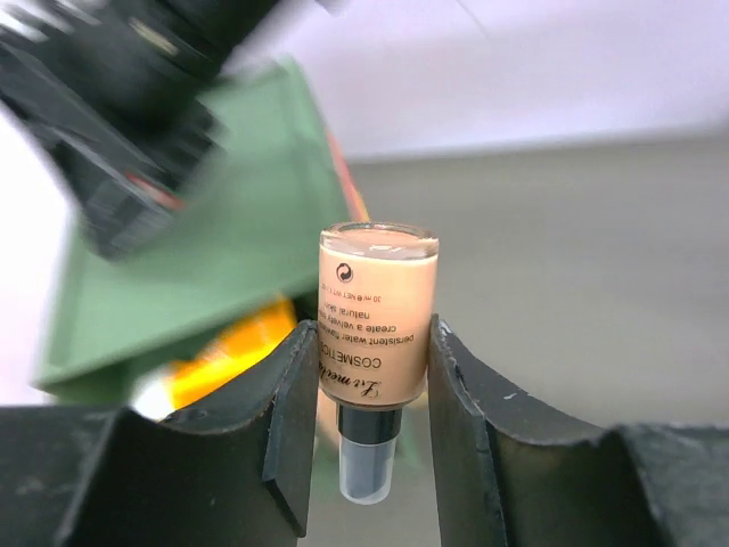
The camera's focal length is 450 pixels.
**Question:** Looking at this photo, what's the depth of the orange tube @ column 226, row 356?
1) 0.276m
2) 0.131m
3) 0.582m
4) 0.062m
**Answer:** 1

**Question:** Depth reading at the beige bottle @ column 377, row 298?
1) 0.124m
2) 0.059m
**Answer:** 1

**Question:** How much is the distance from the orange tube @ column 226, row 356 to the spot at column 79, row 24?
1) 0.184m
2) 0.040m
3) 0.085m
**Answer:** 1

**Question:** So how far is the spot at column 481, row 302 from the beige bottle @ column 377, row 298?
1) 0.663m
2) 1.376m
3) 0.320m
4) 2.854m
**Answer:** 3

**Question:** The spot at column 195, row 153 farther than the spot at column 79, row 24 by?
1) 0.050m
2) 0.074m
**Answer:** 1

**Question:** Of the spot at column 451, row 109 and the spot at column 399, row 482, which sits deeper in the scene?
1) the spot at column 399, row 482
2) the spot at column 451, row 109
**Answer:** 2

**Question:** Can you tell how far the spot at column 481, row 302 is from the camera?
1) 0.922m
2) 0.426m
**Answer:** 2

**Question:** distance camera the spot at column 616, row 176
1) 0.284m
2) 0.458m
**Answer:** 2

